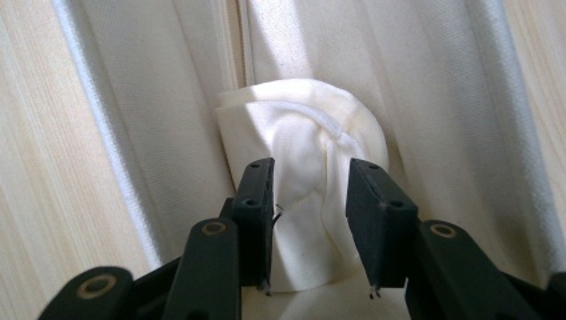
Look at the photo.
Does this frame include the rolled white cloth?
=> Yes.
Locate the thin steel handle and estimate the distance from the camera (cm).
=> Thin steel handle not visible.
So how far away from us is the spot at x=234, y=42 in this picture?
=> 16.6 cm.
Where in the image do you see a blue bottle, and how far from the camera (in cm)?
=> Not in view.
